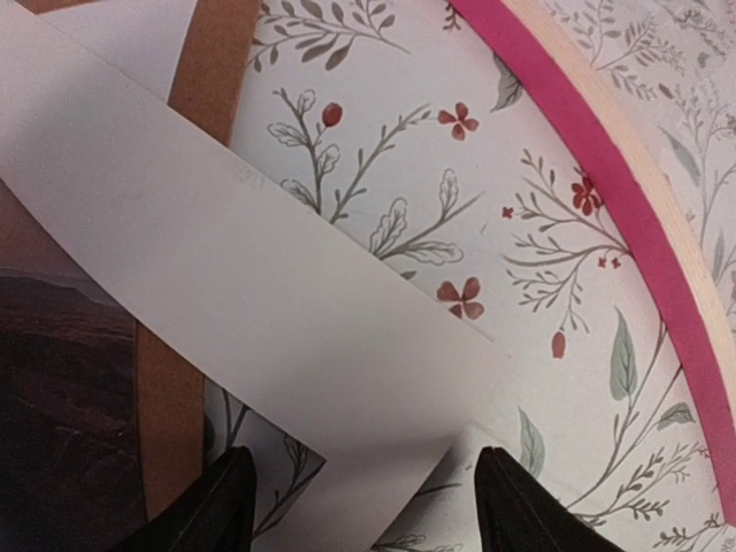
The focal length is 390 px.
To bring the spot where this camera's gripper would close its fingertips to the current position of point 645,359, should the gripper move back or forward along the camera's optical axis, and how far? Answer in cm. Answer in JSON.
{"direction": "forward", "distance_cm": 1.9}

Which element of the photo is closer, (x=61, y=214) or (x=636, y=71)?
(x=61, y=214)

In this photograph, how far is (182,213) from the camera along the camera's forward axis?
0.095 meters

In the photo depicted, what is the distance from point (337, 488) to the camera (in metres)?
0.096

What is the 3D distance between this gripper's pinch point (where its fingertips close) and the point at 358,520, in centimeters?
2.0

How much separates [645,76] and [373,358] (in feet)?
0.536

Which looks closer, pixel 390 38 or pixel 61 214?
pixel 61 214

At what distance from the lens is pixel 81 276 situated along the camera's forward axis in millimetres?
90

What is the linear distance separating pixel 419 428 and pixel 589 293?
0.069 m

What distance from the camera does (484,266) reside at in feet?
0.355

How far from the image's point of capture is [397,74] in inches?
4.35

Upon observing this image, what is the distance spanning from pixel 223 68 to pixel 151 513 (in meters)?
0.131

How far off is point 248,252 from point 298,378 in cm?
3.4

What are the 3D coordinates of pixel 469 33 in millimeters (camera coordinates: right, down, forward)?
(36, -82, 115)

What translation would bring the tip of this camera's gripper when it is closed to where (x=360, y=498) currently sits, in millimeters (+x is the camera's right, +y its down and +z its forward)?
(-1, 12, 3)

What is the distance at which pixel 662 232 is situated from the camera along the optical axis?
0.098 metres

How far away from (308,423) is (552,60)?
0.126 metres

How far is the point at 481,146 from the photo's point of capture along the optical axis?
11.2 centimetres

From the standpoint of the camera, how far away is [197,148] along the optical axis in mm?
97

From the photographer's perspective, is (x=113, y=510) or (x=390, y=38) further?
(x=390, y=38)

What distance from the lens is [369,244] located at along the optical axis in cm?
10.5

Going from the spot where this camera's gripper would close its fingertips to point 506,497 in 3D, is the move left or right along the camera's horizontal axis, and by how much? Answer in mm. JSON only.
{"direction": "right", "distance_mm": 30}

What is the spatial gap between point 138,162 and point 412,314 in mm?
86

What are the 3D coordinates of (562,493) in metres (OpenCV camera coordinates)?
(0.066, 0.075, 0.105)

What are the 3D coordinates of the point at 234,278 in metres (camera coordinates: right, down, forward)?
(-0.033, 0.002, 0.095)
